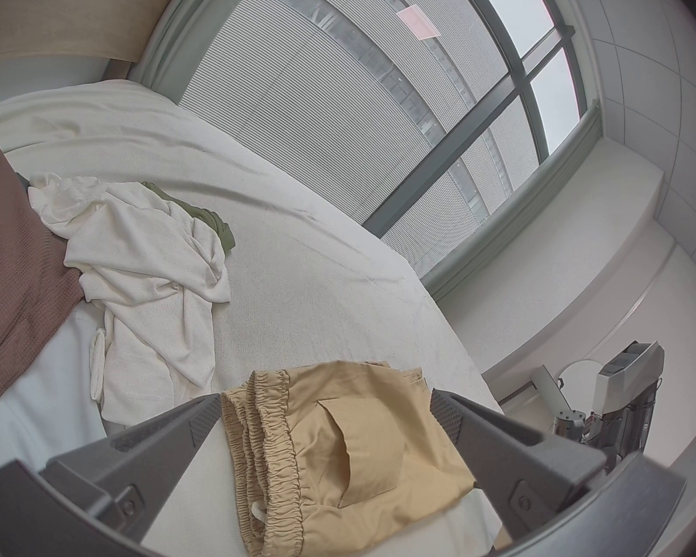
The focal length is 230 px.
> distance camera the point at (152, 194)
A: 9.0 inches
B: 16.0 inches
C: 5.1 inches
A
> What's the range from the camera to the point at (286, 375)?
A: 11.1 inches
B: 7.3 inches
B
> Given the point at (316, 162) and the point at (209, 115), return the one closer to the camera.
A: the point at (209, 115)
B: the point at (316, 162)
A
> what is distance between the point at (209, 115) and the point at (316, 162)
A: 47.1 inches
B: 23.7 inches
B
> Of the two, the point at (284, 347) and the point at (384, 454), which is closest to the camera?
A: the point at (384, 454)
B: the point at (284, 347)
A
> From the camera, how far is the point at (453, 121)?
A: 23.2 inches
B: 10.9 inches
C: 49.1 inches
C
